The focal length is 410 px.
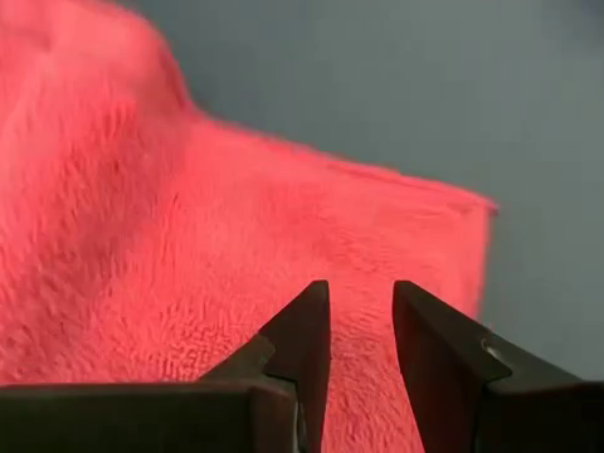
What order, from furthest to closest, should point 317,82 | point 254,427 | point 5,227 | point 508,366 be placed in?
point 317,82 → point 5,227 → point 508,366 → point 254,427

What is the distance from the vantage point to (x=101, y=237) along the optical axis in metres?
0.14

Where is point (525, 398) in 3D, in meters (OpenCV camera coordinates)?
(0.027, 0.021, 0.047)

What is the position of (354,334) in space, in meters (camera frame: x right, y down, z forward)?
(0.017, 0.035, 0.132)

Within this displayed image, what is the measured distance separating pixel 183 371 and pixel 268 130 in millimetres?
98

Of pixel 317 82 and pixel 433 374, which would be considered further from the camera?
pixel 317 82

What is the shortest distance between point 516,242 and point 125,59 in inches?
6.50

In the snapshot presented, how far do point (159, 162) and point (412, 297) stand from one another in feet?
0.34

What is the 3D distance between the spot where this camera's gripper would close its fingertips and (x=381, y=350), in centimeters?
3.2

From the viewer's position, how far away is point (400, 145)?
17.4cm

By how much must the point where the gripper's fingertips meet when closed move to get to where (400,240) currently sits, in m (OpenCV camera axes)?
(0.020, -0.014, 0.039)

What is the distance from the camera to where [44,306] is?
0.13 meters

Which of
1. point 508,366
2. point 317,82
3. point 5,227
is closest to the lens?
point 508,366

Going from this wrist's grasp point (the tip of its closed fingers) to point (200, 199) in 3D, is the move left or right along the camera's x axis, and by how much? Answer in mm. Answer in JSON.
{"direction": "left", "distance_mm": 53}

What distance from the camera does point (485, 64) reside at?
0.19 metres

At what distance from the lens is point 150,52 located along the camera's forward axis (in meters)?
0.15

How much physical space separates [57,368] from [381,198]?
12.3 centimetres

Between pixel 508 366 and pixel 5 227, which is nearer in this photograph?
pixel 508 366

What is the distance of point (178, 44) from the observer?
183mm

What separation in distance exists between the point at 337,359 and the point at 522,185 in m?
0.11

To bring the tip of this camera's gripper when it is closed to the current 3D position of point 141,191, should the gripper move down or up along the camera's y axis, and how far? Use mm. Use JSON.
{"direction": "up", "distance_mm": 32}

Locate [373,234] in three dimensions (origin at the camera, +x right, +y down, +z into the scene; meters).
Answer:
(0.026, 0.003, 0.148)

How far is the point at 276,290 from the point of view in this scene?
0.14 meters

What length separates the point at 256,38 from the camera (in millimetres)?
187

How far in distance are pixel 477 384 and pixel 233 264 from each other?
9.9 centimetres

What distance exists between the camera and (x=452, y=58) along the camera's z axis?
19.3 centimetres

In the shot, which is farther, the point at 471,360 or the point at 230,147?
the point at 230,147
